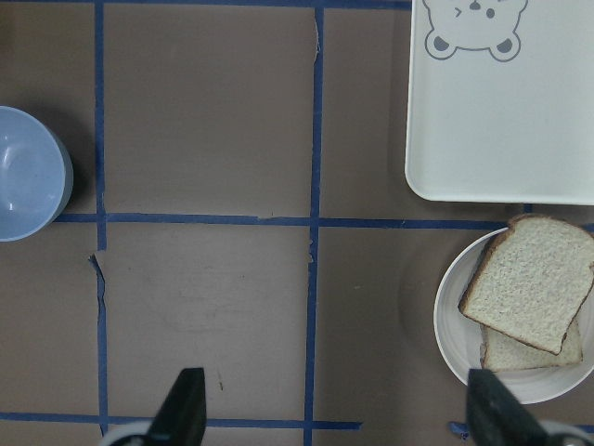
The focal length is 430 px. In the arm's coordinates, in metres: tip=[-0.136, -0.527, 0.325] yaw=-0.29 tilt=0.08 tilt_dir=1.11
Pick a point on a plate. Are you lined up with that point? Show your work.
Plate: at (457, 332)
Where the gripper would land: (309, 265)
Offset right in the image: about 0.167 m
Offset up in the image: about -0.080 m
Image right, in the arm's axes = (cos(yaw), sin(yaw)) = (cos(-0.29), sin(-0.29)) = (0.958, -0.286)
Image up, in the arm's axes = (-sin(yaw), cos(yaw)) = (0.286, 0.958)
Move = offset right * image right + offset up * image up = 0.167 * (0.958, -0.286) + (-0.080) * (0.286, 0.958) = (0.137, -0.124) m
New position = tip + move = (-0.136, -0.527) + (0.137, -0.124) = (0.001, -0.651) m
Distance to move = sqrt(0.137^2 + (-0.124)^2) = 0.185 m
Lined up (within 0.02 m)? 0.185 >= 0.02, so no
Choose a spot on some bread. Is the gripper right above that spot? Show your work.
Bread: at (529, 287)
Where the gripper would land: (309, 265)
Offset right in the image: about 0.231 m
Offset up in the image: about -0.024 m
Image right, in the arm's axes = (cos(yaw), sin(yaw)) = (cos(-0.29), sin(-0.29)) = (0.958, -0.286)
Image up, in the arm's axes = (-sin(yaw), cos(yaw)) = (0.286, 0.958)
Move = offset right * image right + offset up * image up = 0.231 * (0.958, -0.286) + (-0.024) * (0.286, 0.958) = (0.214, -0.089) m
New position = tip + move = (-0.136, -0.527) + (0.214, -0.089) = (0.078, -0.616) m
Distance to move = sqrt(0.214^2 + (-0.089)^2) = 0.232 m
Lined up (within 0.02 m)? 0.232 >= 0.02, so no
